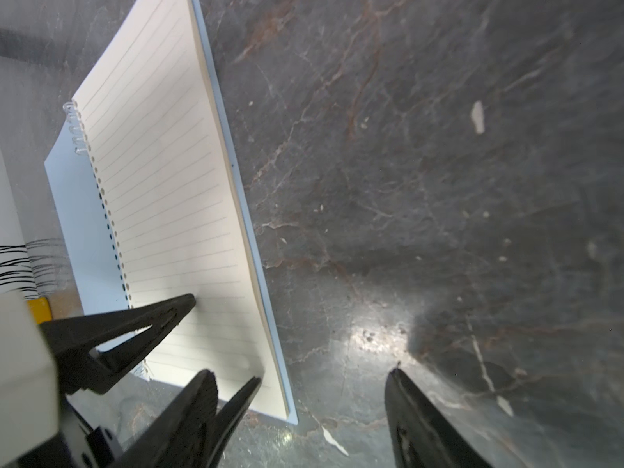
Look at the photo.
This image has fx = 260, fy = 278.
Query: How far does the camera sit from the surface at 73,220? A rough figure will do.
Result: 31 cm, roughly.
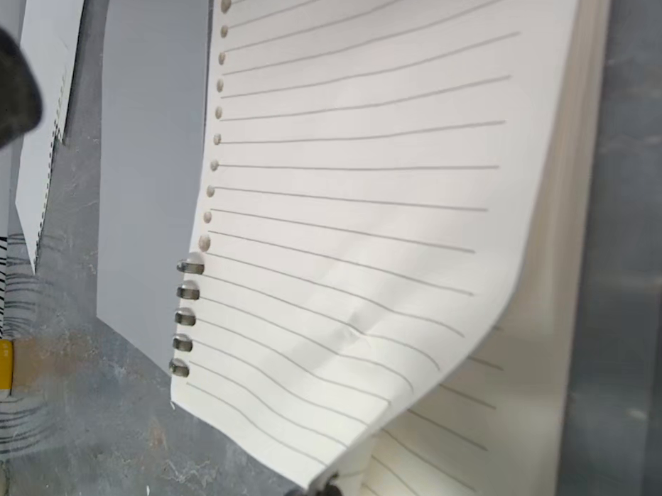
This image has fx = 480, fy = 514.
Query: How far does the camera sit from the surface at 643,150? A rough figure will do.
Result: 9 cm, roughly.
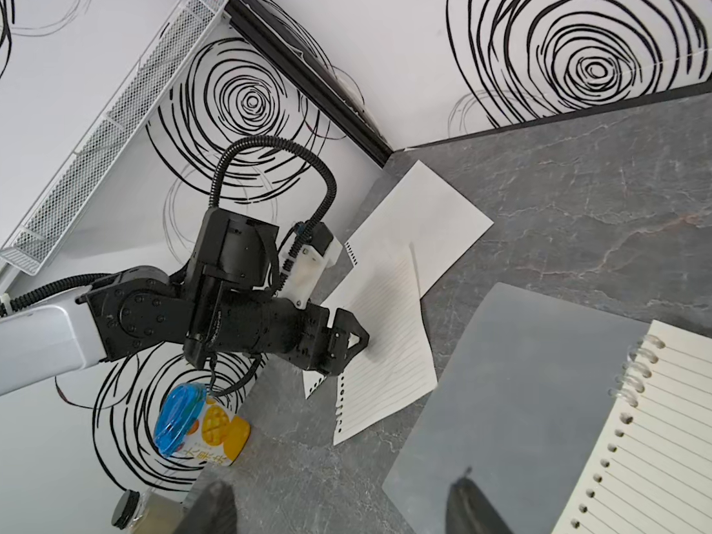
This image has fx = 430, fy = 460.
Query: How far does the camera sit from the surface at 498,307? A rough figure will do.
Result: 41 cm, roughly.
